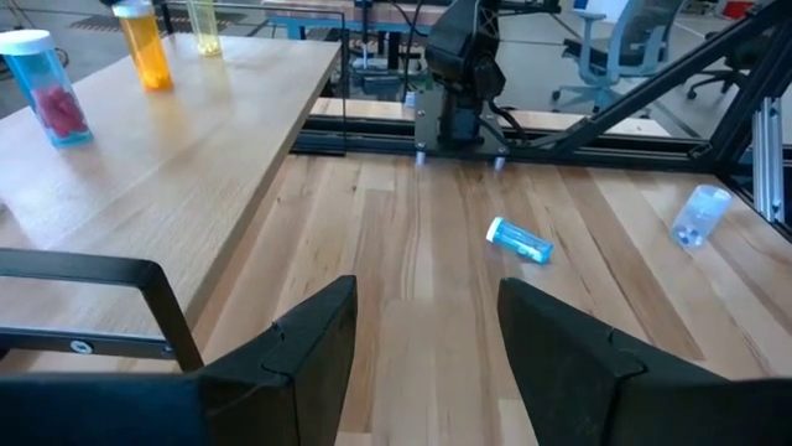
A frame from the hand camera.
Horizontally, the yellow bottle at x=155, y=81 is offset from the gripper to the left.
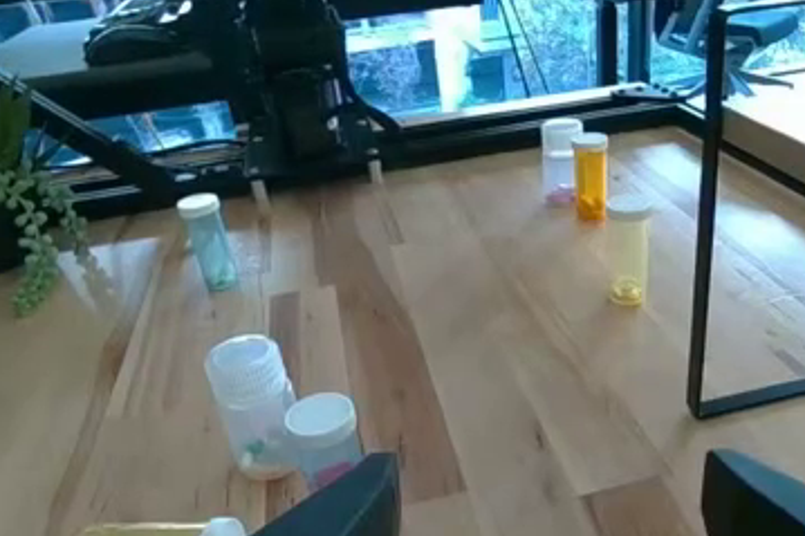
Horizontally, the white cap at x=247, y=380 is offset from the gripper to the left.
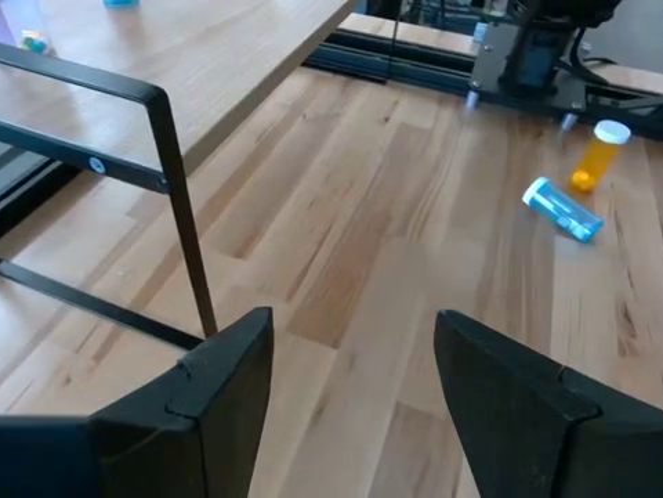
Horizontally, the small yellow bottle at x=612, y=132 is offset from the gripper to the right.
